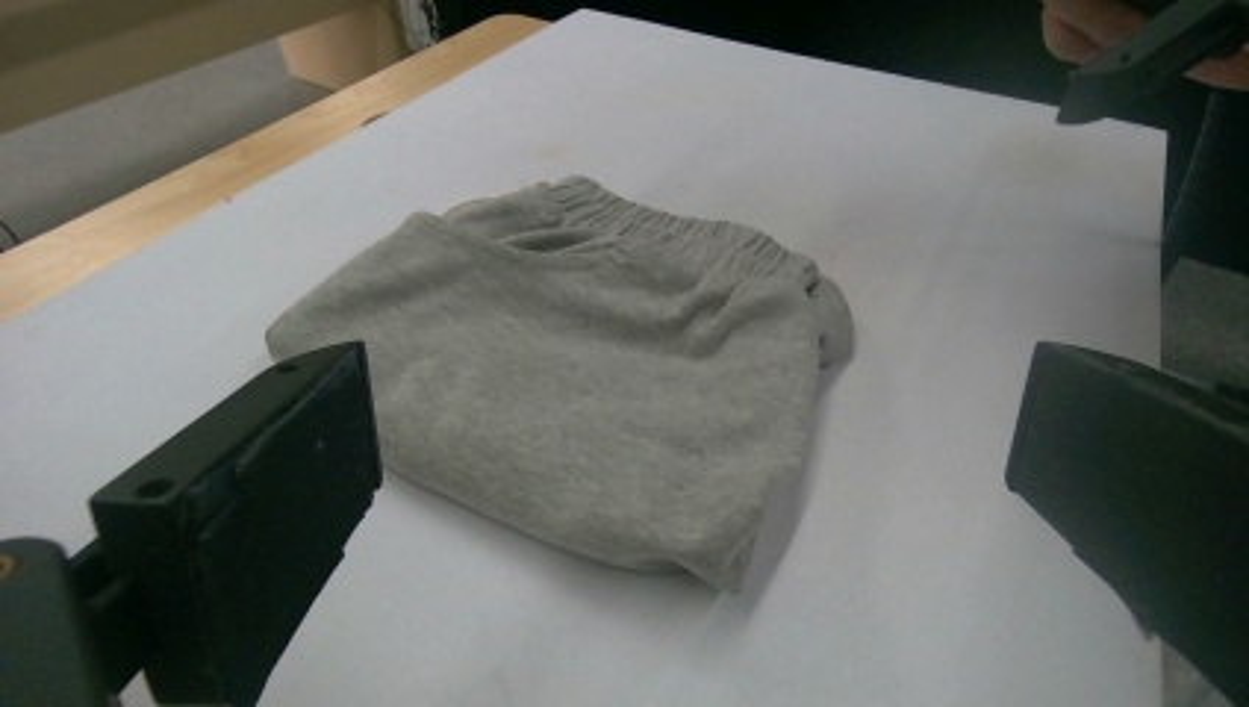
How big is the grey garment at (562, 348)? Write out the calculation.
Actual size ≈ 20.5 cm
Opposite edges: (350, 259), (807, 451)
Size in the image = √((807 − 350)² + (451 − 259)²) = 496 px
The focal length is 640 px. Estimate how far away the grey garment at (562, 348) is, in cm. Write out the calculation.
Depth = focal length × actual size / size in the image = 640 × 20.5 / 496 = 26.5 cm
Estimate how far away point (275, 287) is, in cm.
33.7
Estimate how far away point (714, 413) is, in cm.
25.5
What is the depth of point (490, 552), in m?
0.235
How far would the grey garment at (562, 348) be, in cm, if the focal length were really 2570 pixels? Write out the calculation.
Depth = focal length × actual size / size in the image = 2570 × 20.5 / 496 = 106.2 cm
